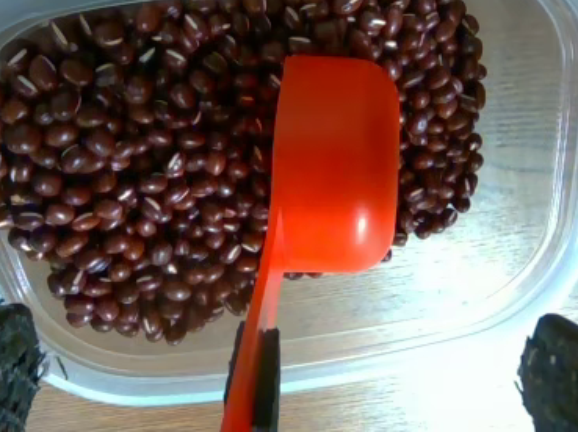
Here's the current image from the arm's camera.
[INFO] fingertips to the scoop along approach axis: 3.1 cm
[INFO] the container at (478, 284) offset from the jaw tips along pointing direction: 11.1 cm
[INFO] side shift to align with the scoop: 1.0 cm to the right
[INFO] gripper-frame vertical shift to the scoop: 0.8 cm up
[INFO] the container side-to-side offset from the jaws: 8.5 cm to the right
